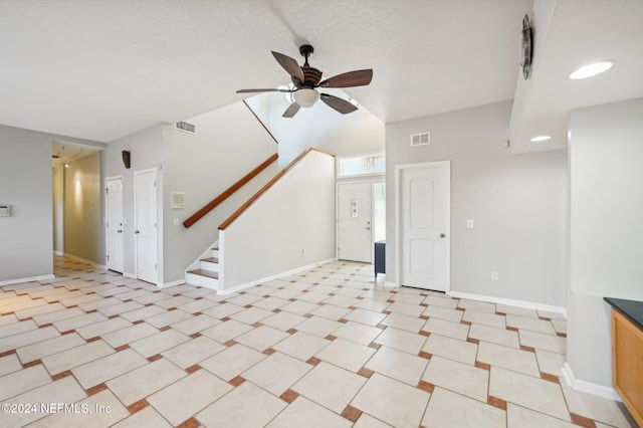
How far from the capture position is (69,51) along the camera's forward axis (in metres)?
2.62

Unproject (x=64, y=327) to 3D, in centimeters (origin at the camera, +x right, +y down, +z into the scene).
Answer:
(-291, 128, 313)

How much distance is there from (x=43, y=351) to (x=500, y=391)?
3971 mm

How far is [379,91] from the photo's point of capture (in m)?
3.43

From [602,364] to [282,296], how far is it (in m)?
3.41

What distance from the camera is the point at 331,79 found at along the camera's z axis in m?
2.52

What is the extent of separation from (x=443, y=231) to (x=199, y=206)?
4.35 meters

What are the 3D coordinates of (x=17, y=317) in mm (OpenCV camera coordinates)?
(-3743, 1281, 3402)

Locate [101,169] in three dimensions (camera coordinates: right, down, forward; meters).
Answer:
(-5.02, -1.02, 6.31)

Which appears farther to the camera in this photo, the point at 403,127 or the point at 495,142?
the point at 403,127

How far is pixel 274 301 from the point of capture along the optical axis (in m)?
3.96

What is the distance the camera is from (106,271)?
19.6 ft

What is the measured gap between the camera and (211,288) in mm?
4555

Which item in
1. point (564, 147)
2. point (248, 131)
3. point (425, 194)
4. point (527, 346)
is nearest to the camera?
point (527, 346)

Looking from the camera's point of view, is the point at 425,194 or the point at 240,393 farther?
the point at 425,194

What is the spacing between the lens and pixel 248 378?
2186 mm

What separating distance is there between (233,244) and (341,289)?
1895 mm

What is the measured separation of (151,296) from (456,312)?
437 cm

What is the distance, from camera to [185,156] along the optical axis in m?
5.01

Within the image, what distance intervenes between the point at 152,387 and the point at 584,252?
3413mm

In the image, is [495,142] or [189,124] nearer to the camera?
[495,142]

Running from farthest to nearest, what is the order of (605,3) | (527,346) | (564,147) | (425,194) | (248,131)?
(248,131) > (425,194) > (564,147) > (527,346) > (605,3)

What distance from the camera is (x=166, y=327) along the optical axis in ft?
10.3
